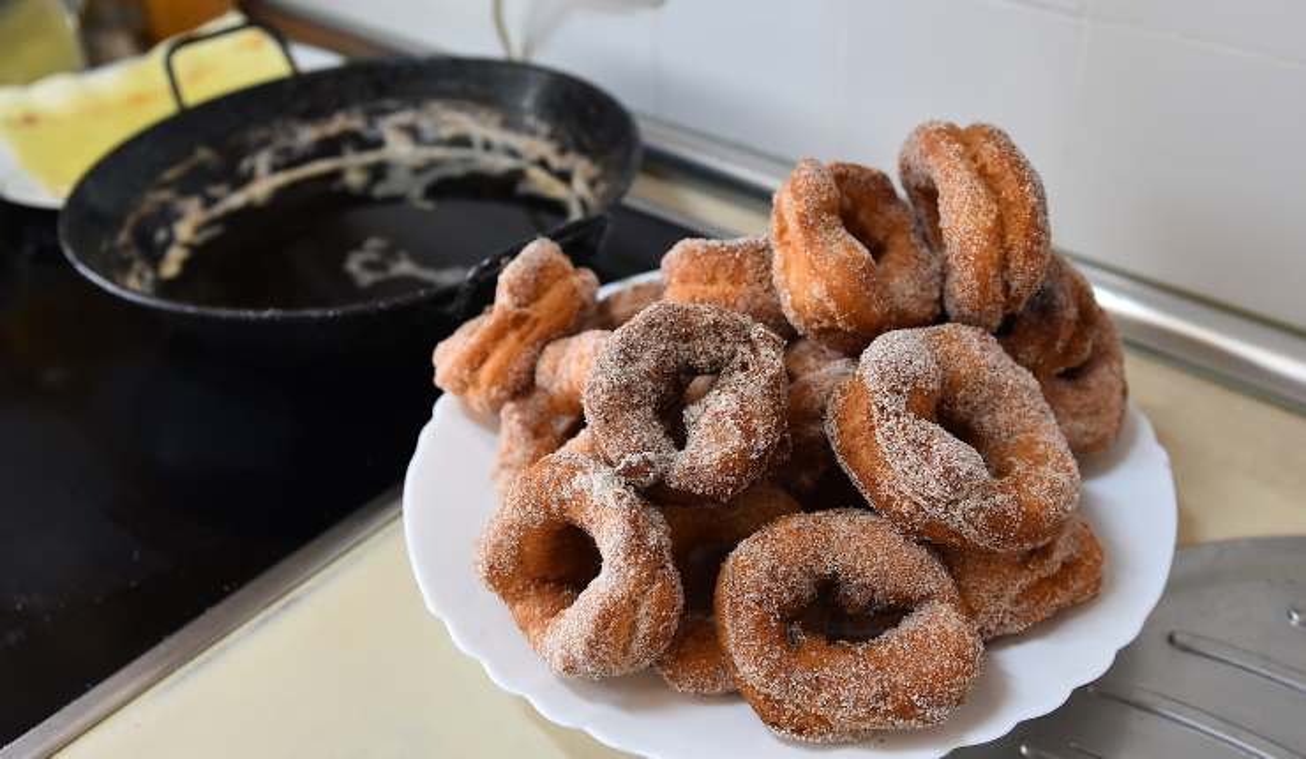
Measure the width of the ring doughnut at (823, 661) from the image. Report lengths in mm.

about 89 mm

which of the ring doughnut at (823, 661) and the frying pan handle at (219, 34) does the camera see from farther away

the frying pan handle

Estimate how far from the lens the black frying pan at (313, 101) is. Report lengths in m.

about 0.888 m

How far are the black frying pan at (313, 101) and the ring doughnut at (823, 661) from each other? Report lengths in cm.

about 44.9 cm

